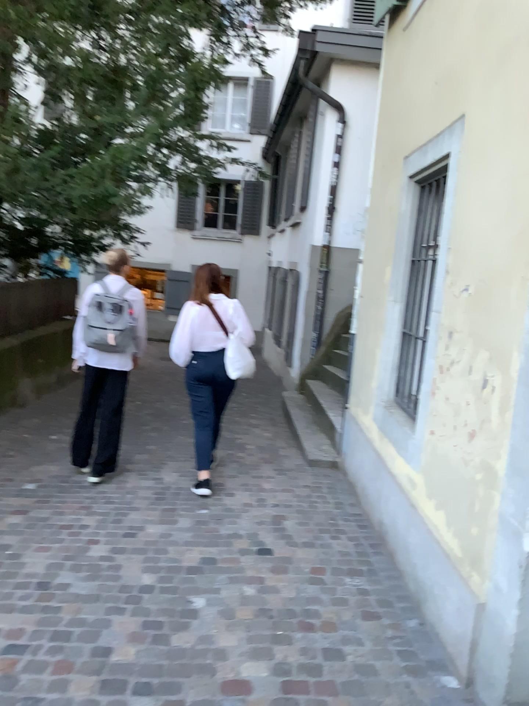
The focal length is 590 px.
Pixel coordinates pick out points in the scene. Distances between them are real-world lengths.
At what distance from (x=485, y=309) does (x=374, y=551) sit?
1666 mm

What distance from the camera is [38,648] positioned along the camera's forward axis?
2.33m

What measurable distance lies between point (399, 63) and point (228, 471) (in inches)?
127

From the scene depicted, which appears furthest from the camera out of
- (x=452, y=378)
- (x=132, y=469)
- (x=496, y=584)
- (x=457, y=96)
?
(x=132, y=469)

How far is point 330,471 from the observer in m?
4.77

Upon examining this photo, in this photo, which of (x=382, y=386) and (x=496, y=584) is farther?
(x=382, y=386)

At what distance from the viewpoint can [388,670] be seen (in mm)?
2279

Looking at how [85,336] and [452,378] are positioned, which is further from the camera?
[85,336]

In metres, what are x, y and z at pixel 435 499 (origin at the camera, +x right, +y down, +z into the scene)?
(0.78, 0.70, 2.67)

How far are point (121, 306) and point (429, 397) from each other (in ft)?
7.85

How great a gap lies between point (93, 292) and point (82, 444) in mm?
1127

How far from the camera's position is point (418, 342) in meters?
3.23

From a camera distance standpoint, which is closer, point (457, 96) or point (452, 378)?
point (452, 378)

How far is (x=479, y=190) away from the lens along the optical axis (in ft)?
7.77

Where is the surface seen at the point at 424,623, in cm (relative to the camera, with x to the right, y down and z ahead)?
(70, 121, 255)

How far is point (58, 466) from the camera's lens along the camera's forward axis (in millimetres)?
4559

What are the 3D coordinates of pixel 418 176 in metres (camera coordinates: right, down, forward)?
(0.88, -0.95, 3.31)

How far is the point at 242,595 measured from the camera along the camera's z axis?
2773 mm

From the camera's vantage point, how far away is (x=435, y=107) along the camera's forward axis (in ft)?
10.0

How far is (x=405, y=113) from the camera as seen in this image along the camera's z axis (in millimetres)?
3738

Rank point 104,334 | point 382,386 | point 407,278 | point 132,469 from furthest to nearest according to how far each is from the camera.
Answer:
1. point 132,469
2. point 104,334
3. point 382,386
4. point 407,278

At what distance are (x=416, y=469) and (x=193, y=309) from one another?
2.03 m

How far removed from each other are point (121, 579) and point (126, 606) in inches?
10.1
